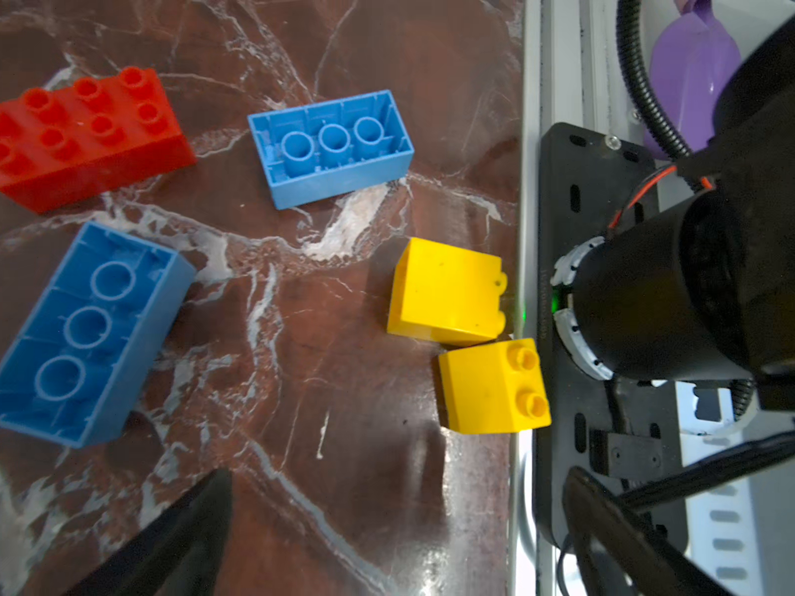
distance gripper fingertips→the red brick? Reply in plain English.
From the end effector fingertips to the red brick it is 16.6 cm.
